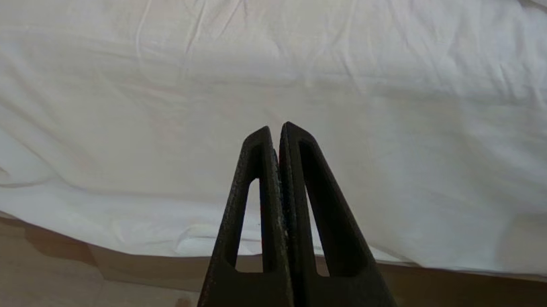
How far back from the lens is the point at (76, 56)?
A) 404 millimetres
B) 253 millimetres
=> A)
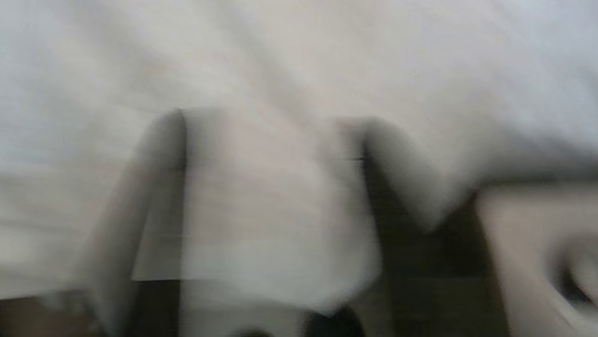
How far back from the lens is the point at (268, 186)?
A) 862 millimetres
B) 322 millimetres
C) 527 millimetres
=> B)
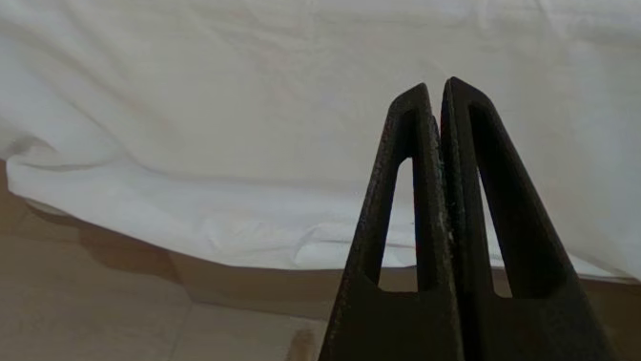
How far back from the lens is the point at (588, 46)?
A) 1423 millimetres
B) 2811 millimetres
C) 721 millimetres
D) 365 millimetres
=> D)
